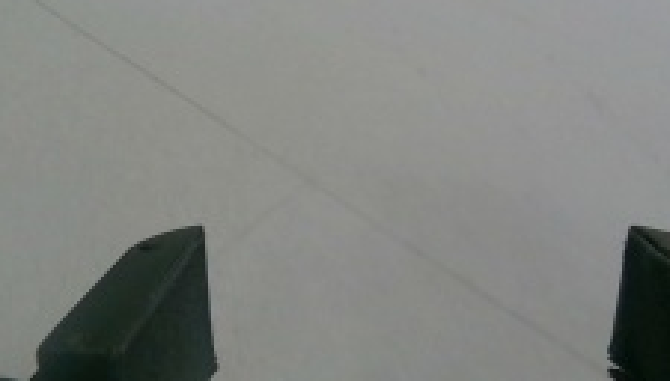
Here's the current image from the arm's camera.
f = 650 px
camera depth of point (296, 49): 23.1 cm.
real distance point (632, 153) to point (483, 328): 8.0 cm.
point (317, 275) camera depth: 17.0 cm.
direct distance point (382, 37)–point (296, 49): 3.1 cm.
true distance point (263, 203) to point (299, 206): 1.0 cm.
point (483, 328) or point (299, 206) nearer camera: Point (483, 328).
